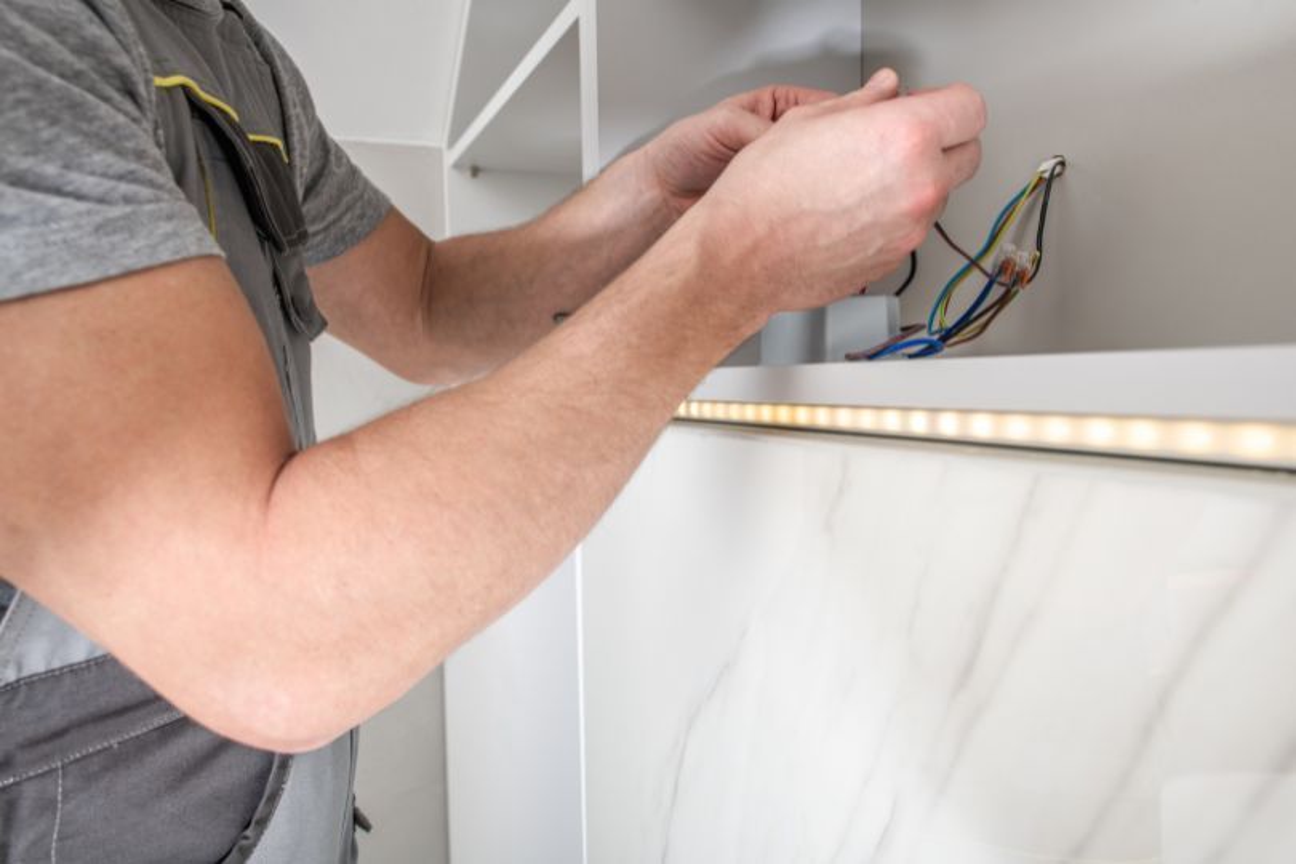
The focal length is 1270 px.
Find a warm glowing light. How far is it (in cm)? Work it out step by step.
Pixel: (1031, 429)
Endpoints: (680, 410), (1295, 444)
Apparent size = sqrt((1295 - 680)**2 + (444 - 410)**2) = 616 px
Actual size ~ 29.3 cm
Distance from the camera = focal length * actual size / apparent size = 1270 * 29.3 / 616 = 60.4 cm
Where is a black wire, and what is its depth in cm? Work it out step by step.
Pixel: (1045, 215)
Endpoints: (1032, 279), (1060, 160)
Apparent size = sqrt((1060 - 1032)**2 + (279 - 160)**2) = 122 px
Actual size ~ 9.0 cm
Distance from the camera = focal length * actual size / apparent size = 1270 * 9.0 / 122 = 93.7 cm
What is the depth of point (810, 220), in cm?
71.3
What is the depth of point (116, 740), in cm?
77.0
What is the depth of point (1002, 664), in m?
0.640
